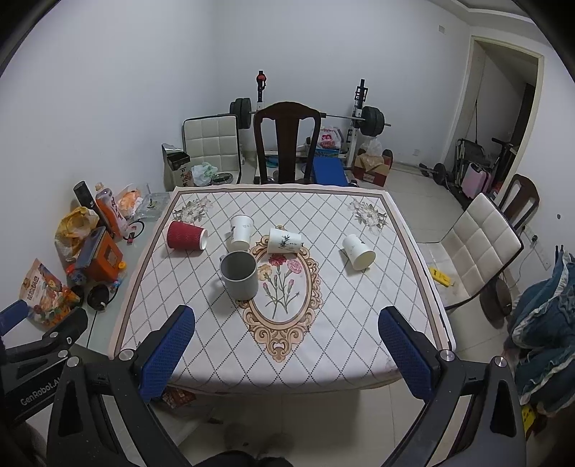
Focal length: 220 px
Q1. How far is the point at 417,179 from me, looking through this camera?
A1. 2.449 meters from the camera.

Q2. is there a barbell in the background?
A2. yes, there is

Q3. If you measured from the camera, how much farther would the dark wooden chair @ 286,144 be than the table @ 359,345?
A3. My estimate is 0.846 meters.

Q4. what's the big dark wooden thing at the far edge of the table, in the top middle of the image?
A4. a wooden chair

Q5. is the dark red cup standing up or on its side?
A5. It's lying on its side.

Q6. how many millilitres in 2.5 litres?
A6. 2500 ml

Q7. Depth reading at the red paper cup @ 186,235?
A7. It's about 0.576 meters away.

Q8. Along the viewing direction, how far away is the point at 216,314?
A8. Approximately 0.493 meters.

